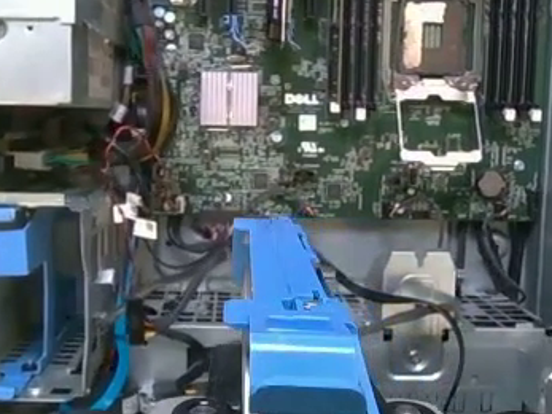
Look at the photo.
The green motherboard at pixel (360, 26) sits 490 mm from the camera.
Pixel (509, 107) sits 504 mm from the camera.
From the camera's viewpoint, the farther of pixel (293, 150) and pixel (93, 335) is pixel (293, 150).
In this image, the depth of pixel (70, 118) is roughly 456 mm.
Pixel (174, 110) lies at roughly 431 mm from the camera.
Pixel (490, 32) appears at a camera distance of 500 mm.
